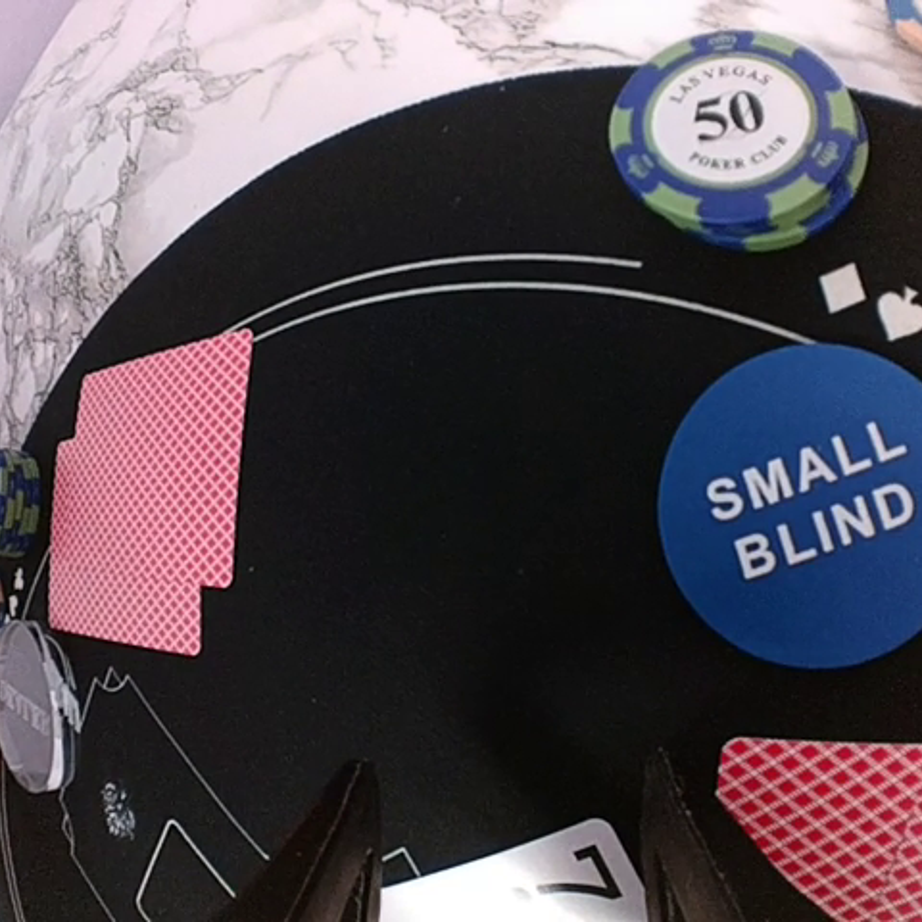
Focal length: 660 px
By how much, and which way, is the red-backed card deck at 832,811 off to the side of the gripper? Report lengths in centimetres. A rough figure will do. right: 5
